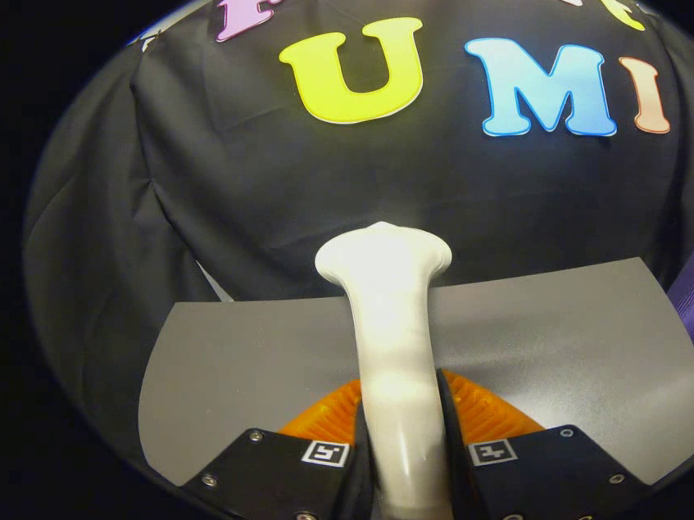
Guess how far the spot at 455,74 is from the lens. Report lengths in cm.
Approximately 40.7 centimetres.
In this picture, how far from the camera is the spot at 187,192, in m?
Approximately 0.616 metres.
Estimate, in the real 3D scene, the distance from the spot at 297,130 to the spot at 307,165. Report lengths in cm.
Approximately 10.0 centimetres.
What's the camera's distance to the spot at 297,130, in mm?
Approximately 531 millimetres.
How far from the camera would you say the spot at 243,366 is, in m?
Approximately 0.200 metres.
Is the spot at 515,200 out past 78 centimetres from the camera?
No.
